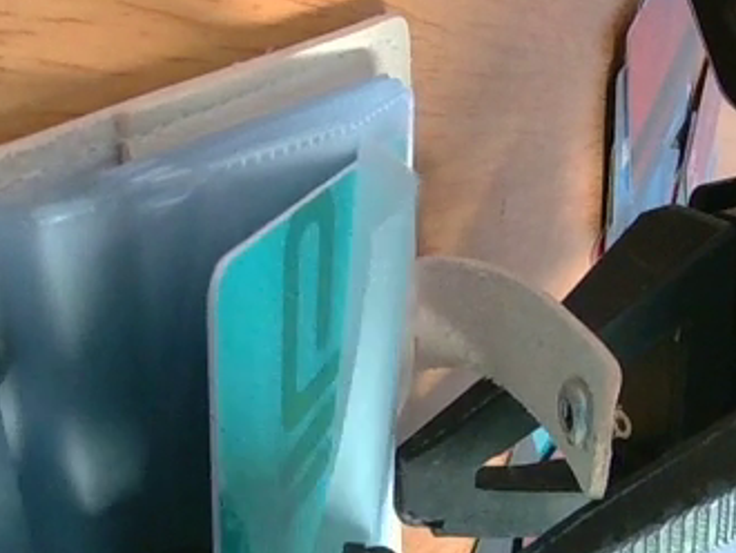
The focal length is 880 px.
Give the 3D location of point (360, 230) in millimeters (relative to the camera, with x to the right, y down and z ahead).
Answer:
(-1, -6, 108)

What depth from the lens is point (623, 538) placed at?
118mm

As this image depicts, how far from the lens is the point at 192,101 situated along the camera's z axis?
0.090 meters

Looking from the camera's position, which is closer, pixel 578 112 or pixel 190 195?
pixel 190 195

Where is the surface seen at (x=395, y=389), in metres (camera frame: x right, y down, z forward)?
(0.004, 0.016, 0.129)

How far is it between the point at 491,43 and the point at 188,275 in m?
0.101

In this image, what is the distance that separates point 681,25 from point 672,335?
163mm

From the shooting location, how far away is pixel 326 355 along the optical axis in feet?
0.328

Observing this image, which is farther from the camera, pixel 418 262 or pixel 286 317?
pixel 418 262

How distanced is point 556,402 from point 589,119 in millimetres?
128

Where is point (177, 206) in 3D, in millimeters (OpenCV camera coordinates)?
(-17, -6, 77)

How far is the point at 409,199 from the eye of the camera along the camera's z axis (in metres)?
0.125

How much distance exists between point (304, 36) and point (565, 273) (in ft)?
0.500

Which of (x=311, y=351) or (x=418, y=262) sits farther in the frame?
(x=418, y=262)

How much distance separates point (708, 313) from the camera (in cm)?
16.8

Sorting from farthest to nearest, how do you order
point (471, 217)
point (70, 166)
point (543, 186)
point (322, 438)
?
1. point (543, 186)
2. point (471, 217)
3. point (322, 438)
4. point (70, 166)

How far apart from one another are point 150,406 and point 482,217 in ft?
0.359

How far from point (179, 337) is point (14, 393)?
0.062 feet

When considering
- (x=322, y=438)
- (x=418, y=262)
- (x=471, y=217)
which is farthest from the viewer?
(x=471, y=217)

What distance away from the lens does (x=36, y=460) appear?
0.068 metres

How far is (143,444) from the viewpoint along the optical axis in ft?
0.259

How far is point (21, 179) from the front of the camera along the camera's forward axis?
2.79 inches

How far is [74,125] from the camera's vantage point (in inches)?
3.02
